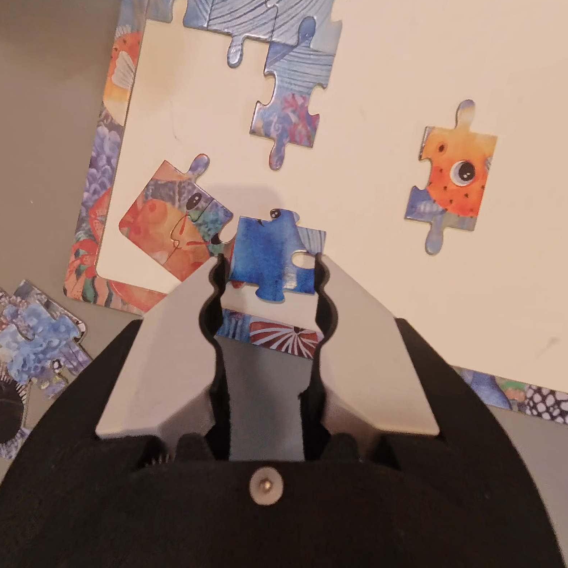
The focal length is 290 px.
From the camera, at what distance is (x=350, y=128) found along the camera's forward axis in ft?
0.503

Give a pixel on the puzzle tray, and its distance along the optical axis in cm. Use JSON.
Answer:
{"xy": [411, 51], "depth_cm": 15.1}

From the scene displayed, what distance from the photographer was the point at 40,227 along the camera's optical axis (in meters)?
0.157

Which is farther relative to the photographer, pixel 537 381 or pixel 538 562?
pixel 537 381

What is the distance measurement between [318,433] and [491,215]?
0.144 meters

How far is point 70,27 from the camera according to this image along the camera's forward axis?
15.3 centimetres

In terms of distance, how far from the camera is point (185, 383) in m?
0.070

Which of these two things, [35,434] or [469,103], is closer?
[35,434]

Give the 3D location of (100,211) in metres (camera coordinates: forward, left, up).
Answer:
(0.157, 0.103, 0.040)

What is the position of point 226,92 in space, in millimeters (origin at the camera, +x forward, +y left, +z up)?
(154, 32, 102)

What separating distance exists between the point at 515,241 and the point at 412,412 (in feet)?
0.436

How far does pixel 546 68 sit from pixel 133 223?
223mm

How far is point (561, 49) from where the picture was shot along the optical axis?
15.0cm

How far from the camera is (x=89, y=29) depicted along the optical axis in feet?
0.501

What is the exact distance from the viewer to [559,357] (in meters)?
0.156

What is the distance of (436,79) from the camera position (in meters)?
0.151

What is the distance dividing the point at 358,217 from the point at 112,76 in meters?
0.153
